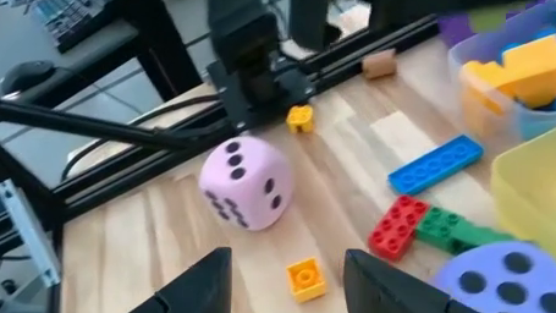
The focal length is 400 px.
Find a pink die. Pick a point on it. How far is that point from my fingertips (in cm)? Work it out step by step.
Where the fingertips would meet: pixel (292, 264), depth ≈ 10.9 cm
Pink die: pixel (245, 174), depth ≈ 41.5 cm
Forward = object depth − fingertip depth = 41.5 − 10.9 = 30.6 cm
Right of the fingertips ≈ -1.9 cm
Down from the fingertips ≈ -4.2 cm
Distance = √(forward² + right² + down²) = √(30.6² + (-1.9)² + (-4.2)²) = 30.9 cm
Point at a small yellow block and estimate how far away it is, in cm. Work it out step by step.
Pixel: (304, 275)
Edge pixels: (299, 263), (312, 298)
Size in pixels = √((312 − 299)² + (298 − 263)²) = 37 px
Actual size ≈ 3.6 cm
Depth = focal length × actual size ÷ size in pixels = 400 × 3.6 ÷ 37 = 38.9 cm
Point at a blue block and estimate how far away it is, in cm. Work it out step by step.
Pixel: (460, 153)
Edge pixels: (394, 188), (477, 143)
Size in pixels = √((477 − 394)² + (188 − 143)²) = 94 px
Actual size ≈ 10.1 cm
Depth = focal length × actual size ÷ size in pixels = 400 × 10.1 ÷ 94 = 43.0 cm
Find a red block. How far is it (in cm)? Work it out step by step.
Pixel: (391, 237)
Edge pixels: (383, 216), (413, 237)
Size in pixels = √((413 − 383)² + (237 − 216)²) = 37 px
Actual size ≈ 3.4 cm
Depth = focal length × actual size ÷ size in pixels = 400 × 3.4 ÷ 37 = 36.8 cm
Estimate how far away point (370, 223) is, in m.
0.419
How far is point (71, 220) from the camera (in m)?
0.597
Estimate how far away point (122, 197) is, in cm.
59.1
